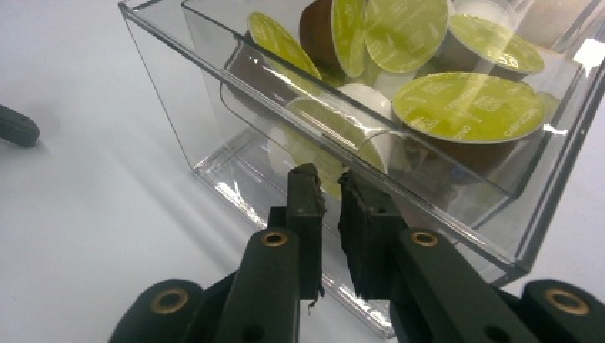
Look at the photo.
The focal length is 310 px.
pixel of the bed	Bed not found
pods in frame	Y
